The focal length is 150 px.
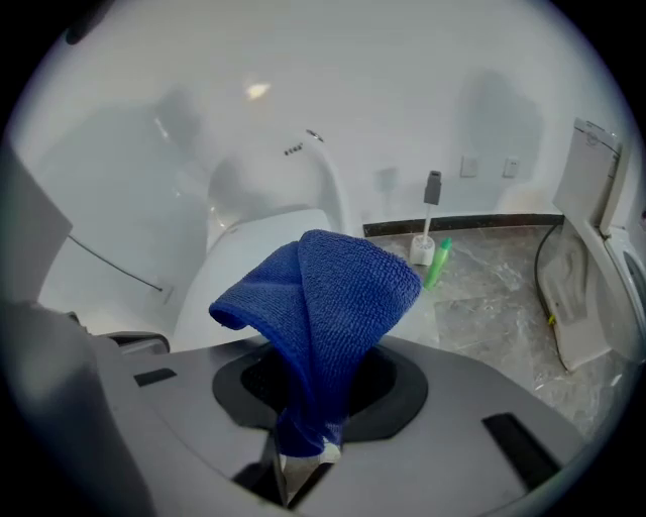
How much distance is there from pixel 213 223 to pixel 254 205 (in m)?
0.147

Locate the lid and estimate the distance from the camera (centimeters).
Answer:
(252, 262), 28.8 centimeters

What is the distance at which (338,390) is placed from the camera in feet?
0.219

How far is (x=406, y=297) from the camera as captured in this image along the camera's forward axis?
0.229 ft

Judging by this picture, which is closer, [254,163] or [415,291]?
[415,291]

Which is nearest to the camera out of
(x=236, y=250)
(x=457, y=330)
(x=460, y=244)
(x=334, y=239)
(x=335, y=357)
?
(x=335, y=357)

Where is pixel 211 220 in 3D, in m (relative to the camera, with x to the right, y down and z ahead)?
(-0.339, -0.103, 0.392)

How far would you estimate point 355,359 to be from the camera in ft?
0.222

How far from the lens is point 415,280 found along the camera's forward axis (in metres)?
0.072

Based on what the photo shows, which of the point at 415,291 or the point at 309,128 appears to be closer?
the point at 415,291

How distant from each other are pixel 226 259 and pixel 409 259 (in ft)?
2.461

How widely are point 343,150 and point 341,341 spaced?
0.665 metres

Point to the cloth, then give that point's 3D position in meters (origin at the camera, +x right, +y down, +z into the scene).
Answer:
[333, 293], at (0.005, 0.020, 0.076)

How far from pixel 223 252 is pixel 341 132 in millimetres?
577

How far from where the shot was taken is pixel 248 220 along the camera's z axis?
16.46 inches

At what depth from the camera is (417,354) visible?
0.201 feet

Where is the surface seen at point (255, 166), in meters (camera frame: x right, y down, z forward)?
(-0.170, -0.220, 0.328)

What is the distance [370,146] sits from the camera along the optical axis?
51.1cm

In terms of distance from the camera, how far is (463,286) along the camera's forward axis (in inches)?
20.69

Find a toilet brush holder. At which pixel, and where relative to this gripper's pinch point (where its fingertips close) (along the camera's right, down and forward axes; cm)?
(422, 243), offset (45.3, -10.4, 51.7)
